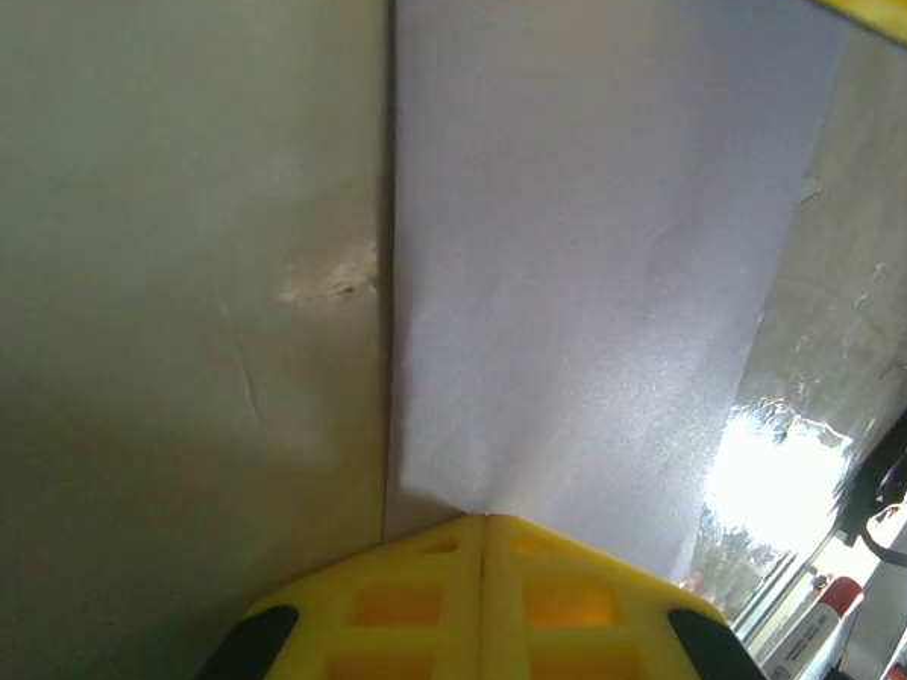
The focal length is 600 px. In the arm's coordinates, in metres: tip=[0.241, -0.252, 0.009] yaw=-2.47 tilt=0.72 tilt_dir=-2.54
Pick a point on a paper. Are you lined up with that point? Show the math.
Paper: pixel (592, 261)
Where the gripper would land if it went straight down: (479, 543)
Offset right in the image ≈ 0.020 m
Offset up in the image ≈ 0.041 m
Image right, in the arm's axes = (cos(yaw), sin(yaw)) = (cos(-2.47), sin(-2.47)) = (-0.783, -0.622)
Image up, in the arm's axes = (-sin(yaw), cos(yaw)) = (0.622, -0.783)
Move = offset right × image right + offset up × image up = 0.020 × (-0.783, -0.622) + 0.041 × (0.622, -0.783) = (0.010, -0.045) m
New position = tip + move = (0.241, -0.252) + (0.010, -0.045) = (0.251, -0.297) m
Length of the move = √(0.010² + (-0.045)²) = 0.046 m
Lined up (within 0.02 m)? 0.046 ≥ 0.02, so no
